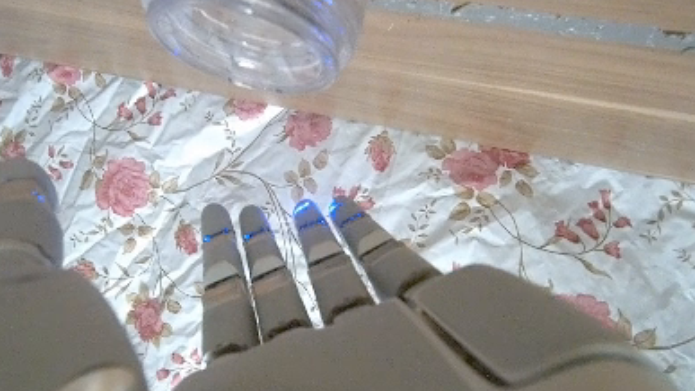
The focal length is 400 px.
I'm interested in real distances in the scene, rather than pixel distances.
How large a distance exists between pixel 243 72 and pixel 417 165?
1.221 ft

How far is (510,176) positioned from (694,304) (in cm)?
21.9

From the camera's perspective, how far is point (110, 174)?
1.717ft

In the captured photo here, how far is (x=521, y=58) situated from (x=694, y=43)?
83 mm

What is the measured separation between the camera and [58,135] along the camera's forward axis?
1.750 feet

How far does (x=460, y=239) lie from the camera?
48.5cm

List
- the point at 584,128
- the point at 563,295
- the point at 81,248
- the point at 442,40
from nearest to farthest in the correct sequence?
the point at 442,40 → the point at 584,128 → the point at 563,295 → the point at 81,248

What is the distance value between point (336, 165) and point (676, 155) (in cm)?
32.1

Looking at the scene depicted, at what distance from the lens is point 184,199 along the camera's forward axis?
0.525 meters

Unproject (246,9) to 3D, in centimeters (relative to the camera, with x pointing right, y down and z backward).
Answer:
(-2.9, -4.8, -11.5)

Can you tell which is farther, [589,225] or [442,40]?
[589,225]

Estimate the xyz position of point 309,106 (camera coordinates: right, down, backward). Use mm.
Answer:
(-50, -99, -502)

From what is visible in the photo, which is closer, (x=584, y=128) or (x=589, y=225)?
(x=584, y=128)

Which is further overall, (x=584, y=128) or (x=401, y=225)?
(x=401, y=225)

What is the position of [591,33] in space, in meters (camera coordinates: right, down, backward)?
(0.136, -0.084, -0.268)

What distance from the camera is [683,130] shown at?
37.9 centimetres

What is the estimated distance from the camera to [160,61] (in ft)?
1.461

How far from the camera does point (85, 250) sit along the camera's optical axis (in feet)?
1.687

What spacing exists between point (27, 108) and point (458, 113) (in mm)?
594

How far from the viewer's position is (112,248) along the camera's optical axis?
1.695 feet

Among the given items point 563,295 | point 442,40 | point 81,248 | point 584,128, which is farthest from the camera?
point 81,248

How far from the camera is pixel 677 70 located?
0.293 m

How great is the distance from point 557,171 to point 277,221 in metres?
0.330
